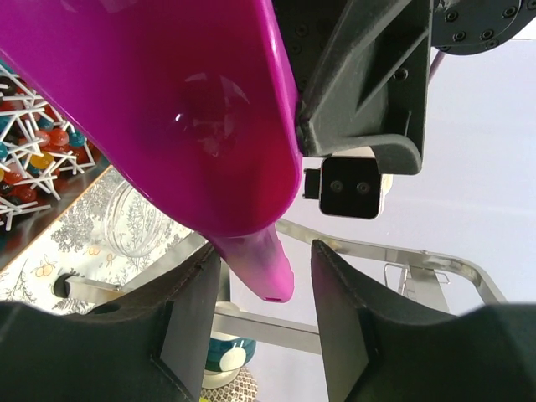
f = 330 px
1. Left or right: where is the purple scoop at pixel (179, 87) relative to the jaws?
left
